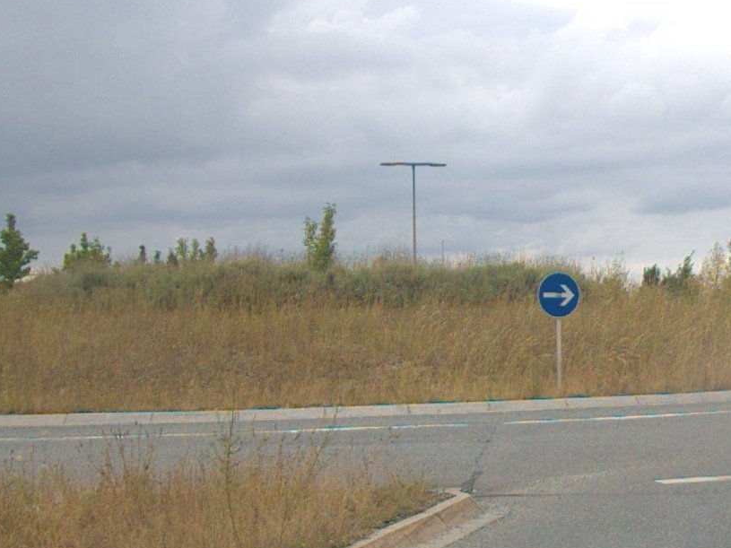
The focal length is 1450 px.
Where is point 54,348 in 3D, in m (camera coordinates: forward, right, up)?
(22.21, -4.54, -1.06)

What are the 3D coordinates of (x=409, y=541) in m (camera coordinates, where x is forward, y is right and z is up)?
(8.67, 0.26, -1.52)

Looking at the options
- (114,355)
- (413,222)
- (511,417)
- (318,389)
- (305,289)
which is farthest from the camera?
(413,222)

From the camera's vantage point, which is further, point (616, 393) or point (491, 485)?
point (616, 393)

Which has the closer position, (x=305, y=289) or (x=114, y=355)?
(x=114, y=355)

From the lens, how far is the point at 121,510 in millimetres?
8700

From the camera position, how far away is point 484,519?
31.3 feet

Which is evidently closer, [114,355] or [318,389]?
[318,389]

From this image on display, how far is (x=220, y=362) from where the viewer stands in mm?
21014

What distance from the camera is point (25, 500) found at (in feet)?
27.4

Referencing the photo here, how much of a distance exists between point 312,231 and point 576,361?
8842 millimetres

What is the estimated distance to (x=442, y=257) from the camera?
103 feet

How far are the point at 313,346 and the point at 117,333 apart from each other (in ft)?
10.8

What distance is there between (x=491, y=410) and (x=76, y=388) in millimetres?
6210

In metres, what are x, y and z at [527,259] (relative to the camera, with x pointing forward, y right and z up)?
(27.64, 3.10, 0.26)

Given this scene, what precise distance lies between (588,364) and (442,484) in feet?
34.6

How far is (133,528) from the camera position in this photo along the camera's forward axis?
7.68m

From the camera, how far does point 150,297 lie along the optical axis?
85.3 feet

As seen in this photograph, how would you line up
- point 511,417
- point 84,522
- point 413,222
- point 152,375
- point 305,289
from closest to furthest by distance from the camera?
point 84,522, point 511,417, point 152,375, point 305,289, point 413,222

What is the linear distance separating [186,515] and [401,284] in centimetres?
1714

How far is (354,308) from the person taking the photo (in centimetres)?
2315

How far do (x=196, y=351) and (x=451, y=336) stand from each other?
3.81m

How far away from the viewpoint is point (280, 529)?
827 cm
